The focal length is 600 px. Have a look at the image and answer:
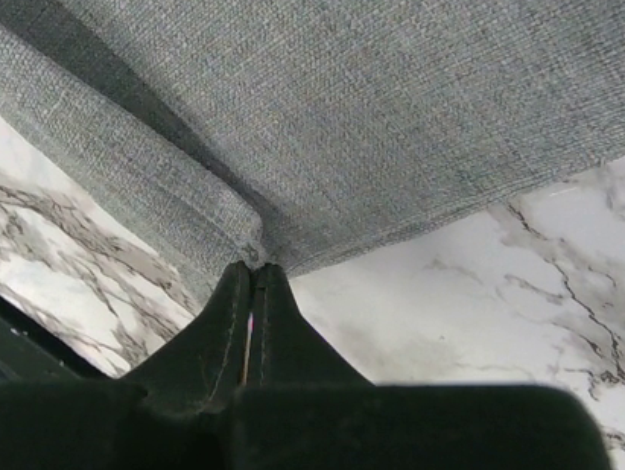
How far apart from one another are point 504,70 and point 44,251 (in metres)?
0.167

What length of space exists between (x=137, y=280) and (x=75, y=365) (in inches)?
3.71

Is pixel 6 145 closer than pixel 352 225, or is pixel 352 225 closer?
pixel 352 225

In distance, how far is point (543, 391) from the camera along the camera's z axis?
3.5 cm

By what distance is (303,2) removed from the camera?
114 millimetres

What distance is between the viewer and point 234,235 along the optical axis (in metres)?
0.155

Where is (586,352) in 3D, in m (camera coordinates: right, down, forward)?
(0.073, 0.031, 0.164)

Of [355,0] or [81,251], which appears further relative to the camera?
[81,251]

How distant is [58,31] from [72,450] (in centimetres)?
12.6

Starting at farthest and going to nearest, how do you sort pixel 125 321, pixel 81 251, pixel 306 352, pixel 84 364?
pixel 84 364, pixel 125 321, pixel 81 251, pixel 306 352

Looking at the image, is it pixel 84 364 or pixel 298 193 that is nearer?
pixel 298 193

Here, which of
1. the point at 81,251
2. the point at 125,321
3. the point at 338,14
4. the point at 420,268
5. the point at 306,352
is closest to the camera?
the point at 306,352

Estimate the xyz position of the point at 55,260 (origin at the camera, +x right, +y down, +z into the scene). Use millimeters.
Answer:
(-93, 9, 211)

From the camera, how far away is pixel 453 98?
119 millimetres

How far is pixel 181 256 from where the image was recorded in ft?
0.560

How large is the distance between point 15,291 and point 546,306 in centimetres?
19.7

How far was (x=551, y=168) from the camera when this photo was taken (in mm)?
125

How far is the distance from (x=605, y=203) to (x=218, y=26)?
0.297 feet

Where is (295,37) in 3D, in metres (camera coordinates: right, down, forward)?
(-0.003, -0.040, 0.119)

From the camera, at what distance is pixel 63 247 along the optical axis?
0.669 ft

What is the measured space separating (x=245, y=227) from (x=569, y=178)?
7.7 centimetres

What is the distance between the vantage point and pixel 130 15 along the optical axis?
0.415ft

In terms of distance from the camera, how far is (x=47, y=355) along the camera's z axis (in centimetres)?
27.3
